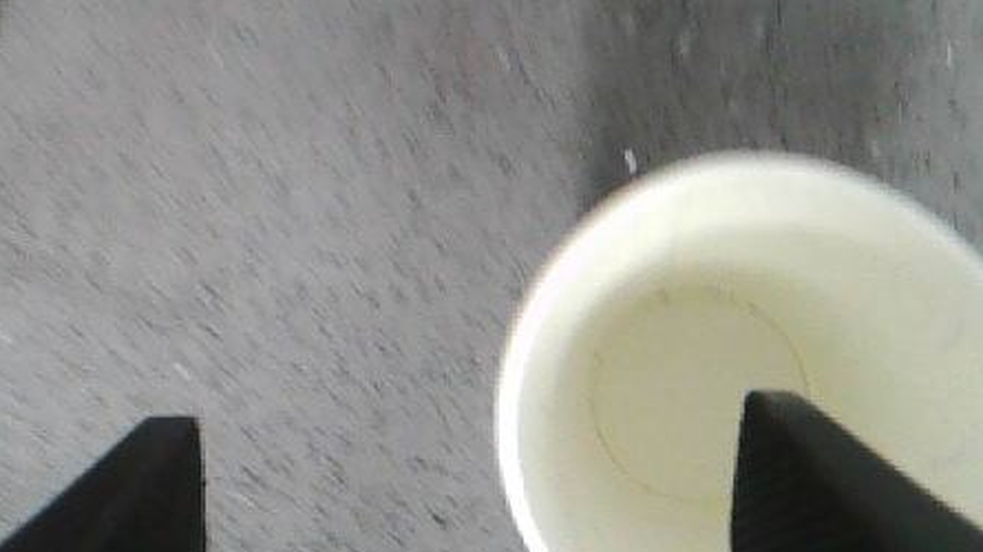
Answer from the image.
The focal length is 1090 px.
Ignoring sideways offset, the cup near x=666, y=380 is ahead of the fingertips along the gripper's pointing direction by 134 mm.
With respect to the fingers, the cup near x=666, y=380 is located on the right.
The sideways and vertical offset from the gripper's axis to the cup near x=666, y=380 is 51 mm right and 69 mm down.
